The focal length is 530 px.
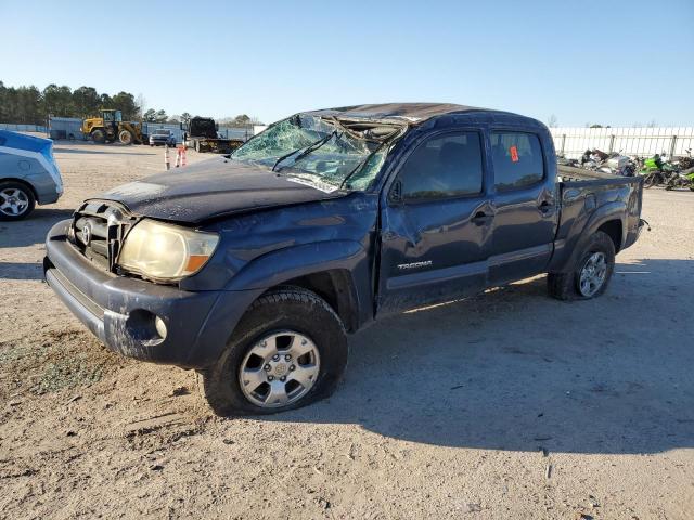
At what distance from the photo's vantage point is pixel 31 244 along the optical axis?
7.14m

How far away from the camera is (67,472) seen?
260 centimetres

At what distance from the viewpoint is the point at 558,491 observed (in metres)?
2.67

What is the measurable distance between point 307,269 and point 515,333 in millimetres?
2510

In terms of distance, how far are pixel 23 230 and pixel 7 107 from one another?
7451 cm

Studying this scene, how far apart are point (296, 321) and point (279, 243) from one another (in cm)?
48

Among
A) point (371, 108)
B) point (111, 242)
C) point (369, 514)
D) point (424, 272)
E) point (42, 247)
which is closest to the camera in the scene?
point (369, 514)

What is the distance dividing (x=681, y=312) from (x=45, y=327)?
19.8 feet

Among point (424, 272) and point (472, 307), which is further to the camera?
point (472, 307)

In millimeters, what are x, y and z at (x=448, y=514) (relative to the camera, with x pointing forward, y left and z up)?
(2475, -471, -1180)

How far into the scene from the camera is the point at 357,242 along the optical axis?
3309 millimetres

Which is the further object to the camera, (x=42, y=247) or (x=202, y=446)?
(x=42, y=247)

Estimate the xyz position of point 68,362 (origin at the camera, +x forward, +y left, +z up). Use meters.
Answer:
(3.70, 1.93, -0.71)

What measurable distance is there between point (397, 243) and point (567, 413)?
5.06 feet

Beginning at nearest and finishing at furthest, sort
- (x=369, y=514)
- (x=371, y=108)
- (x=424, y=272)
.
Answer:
(x=369, y=514) → (x=424, y=272) → (x=371, y=108)

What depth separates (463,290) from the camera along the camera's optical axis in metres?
4.12

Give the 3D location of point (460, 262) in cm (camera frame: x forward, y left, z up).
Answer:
(403, -86, -2)

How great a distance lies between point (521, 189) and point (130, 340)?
326 cm

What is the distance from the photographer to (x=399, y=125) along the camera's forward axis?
12.4 ft

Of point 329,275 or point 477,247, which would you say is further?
point 477,247

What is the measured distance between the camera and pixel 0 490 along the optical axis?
2.45 m

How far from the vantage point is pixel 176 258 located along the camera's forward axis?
9.21ft

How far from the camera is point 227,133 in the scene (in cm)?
5172
